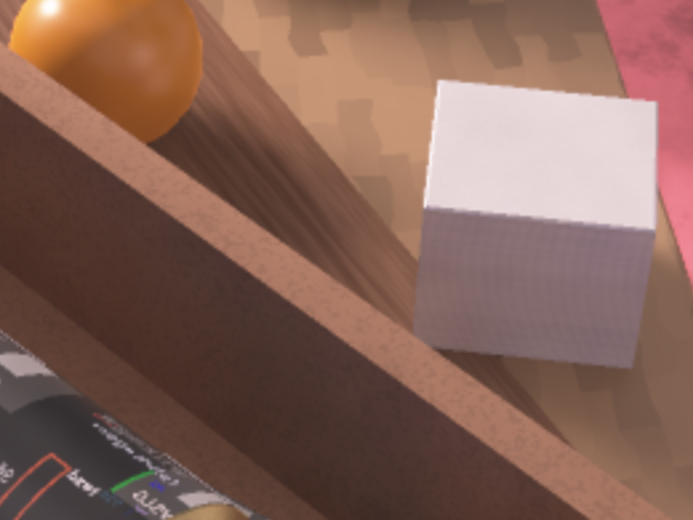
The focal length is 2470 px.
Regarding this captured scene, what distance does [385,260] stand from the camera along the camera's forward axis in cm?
74.5

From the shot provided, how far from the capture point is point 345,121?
788 millimetres

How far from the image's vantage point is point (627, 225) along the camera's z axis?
26.70 inches

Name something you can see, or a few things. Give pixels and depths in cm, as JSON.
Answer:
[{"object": "box", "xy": [537, 225], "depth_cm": 68.0}]

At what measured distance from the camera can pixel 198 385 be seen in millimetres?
683
